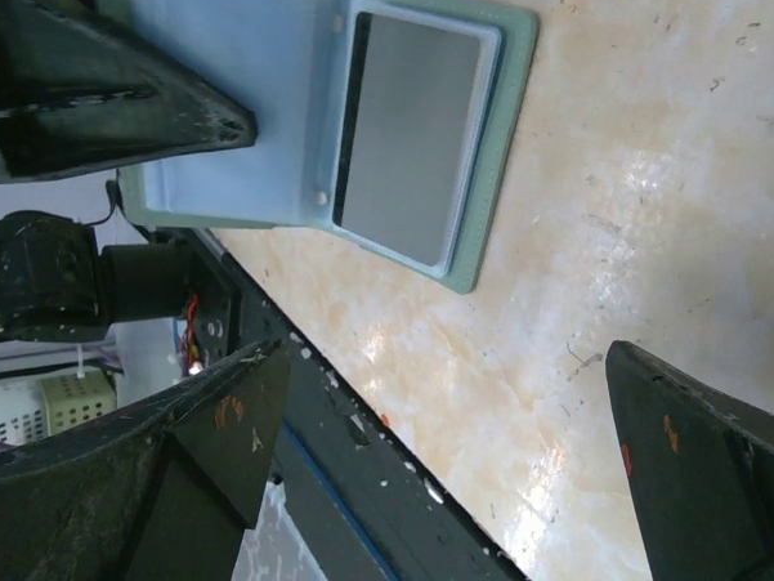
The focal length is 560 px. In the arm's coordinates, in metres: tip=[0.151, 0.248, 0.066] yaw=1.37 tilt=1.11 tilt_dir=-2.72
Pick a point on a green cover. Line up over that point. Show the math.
Green cover: pixel (515, 21)
Spot straight below the gripper: (572, 332)
Gap right in the picture ~ -0.017 m
Gap up in the picture ~ 0.104 m
Picture right, in the arm's axes = (cos(yaw), sin(yaw)) = (cos(1.37), sin(1.37)) = (0.199, 0.980)
Picture up, in the arm's axes = (-sin(yaw), cos(yaw)) = (-0.980, 0.199)
Move = gap right * picture right + gap up * picture up = -0.017 * (0.199, 0.980) + 0.104 * (-0.980, 0.199) = (-0.105, 0.004) m
Target = tip + move = (0.151, 0.248) + (-0.105, 0.004) = (0.046, 0.252) m
Distance to move = sqrt((-0.105)**2 + 0.004**2) = 0.105 m
Lined up before the move (within 0.02 m)? 0.105 >= 0.02, so no
